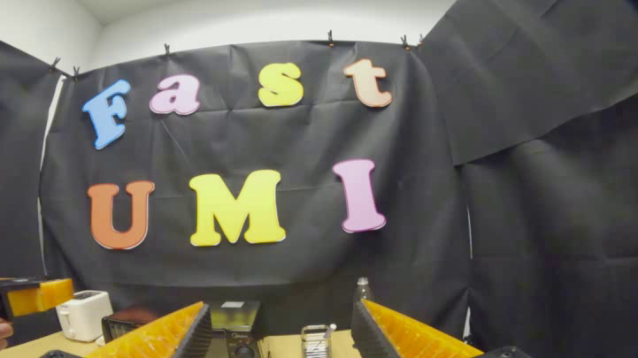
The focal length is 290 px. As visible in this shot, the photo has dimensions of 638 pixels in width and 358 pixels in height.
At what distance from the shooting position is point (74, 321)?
49.5 cm

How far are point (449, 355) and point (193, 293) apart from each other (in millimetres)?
1030

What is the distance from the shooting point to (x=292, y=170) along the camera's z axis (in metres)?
1.103

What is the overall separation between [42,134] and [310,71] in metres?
1.389

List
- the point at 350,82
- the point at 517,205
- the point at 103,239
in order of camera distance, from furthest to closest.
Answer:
the point at 350,82 → the point at 103,239 → the point at 517,205

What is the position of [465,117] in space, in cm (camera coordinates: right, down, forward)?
(58.9, -28.3, 99.3)

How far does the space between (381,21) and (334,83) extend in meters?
1.131

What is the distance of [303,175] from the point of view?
3.590 ft

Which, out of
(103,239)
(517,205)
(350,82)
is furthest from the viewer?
(350,82)

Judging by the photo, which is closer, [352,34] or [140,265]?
[140,265]

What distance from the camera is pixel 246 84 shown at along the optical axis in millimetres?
1204

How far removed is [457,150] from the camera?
3.468 ft

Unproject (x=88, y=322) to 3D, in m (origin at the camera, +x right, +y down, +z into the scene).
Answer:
(-0.695, 0.498, 0.537)

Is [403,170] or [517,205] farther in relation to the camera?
[403,170]

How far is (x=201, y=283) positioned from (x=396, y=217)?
790mm

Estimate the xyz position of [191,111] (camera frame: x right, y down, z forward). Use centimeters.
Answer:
(-54.9, -34.6, 112.2)

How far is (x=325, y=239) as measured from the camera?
3.291ft

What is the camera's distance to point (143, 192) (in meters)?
0.977

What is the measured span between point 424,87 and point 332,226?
0.840 meters

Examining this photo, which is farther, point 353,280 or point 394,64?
point 394,64

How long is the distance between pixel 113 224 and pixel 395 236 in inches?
44.30

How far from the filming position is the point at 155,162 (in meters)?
1.023

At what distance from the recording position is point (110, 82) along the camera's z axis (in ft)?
3.617
